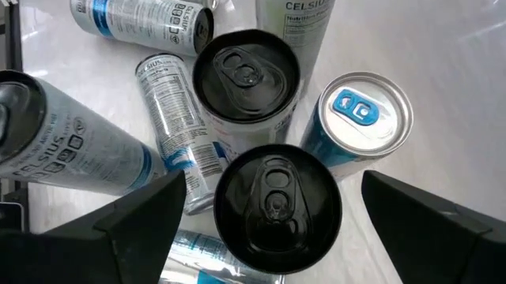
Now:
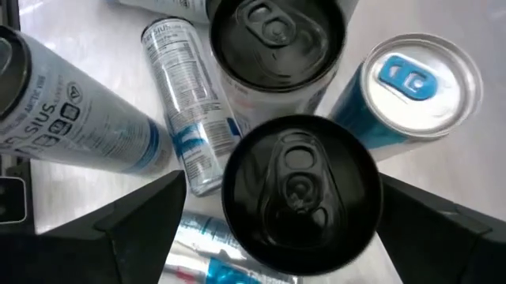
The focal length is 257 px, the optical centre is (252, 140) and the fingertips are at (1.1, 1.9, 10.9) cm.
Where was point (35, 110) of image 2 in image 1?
[48, 141]
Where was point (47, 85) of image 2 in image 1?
[58, 121]
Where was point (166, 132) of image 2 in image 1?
[158, 156]
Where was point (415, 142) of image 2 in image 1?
[364, 159]
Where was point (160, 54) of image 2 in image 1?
[153, 86]
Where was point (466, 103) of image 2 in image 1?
[403, 126]
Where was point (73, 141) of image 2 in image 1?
[77, 167]
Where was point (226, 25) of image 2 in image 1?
[205, 69]
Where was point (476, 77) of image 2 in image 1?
[408, 106]
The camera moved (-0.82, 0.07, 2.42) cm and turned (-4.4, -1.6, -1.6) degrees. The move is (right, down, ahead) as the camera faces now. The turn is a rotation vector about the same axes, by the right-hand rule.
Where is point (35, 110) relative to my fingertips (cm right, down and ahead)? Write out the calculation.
In image 1: (48, 141)
Lens distortion: small
Corrected for the turn = (48, 141) rotated by (4.4, 1.6, 1.6) degrees = (59, 116)
Parallax in x = 59 - 35 = 24 px
Pixels from centre = 59 - 252 = -193 px
Depth = (focal length × move right - pixels from centre × move ahead) / parallax = (257 × (-0.82) - (-193) × 2.42) / 24 = (-210.74 - (-467.06)) / 24 = 256.32 / 24 = 10.7 cm
Right of the camera = (x - centre x) × depth / focal length = (35 - 252) × 10.7 / 257 = -9.0 cm
Down from the camera = (y - centre y) × depth / focal length = (110 - 140) × 10.7 / 257 = -1.2 cm
Offset = (right, down, depth) - fingertips = (-9.0, -1.2, 10.7) - (1.1, 1.9, 10.9) = (-10.1, -3.1, -0.2) cm
Would closing now pinch that exact spot? no
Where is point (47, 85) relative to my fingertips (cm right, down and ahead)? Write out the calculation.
In image 1: (58, 121)
Lens distortion: small
Corrected for the turn = (58, 121) rotated by (4.4, 1.6, 1.6) degrees = (68, 96)
Parallax in x = 68 - 47 = 21 px
Pixels from centre = 68 - 252 = -184 px
Depth = (focal length × move right - pixels from centre × move ahead) / parallax = (257 × (-0.82) - (-184) × 2.42) / 21 = (-210.74 - (-445.28)) / 21 = 234.54 / 21 = 11.2 cm
Right of the camera = (x - centre x) × depth / focal length = (47 - 252) × 11.2 / 257 = -8.9 cm
Down from the camera = (y - centre y) × depth / focal length = (85 - 140) × 11.2 / 257 = -2.4 cm
Offset = (right, down, depth) - fingertips = (-8.9, -2.4, 11.2) - (1.1, 1.9, 10.9) = (-10.0, -4.3, 0.3) cm
Would closing now pinch that exact spot? no
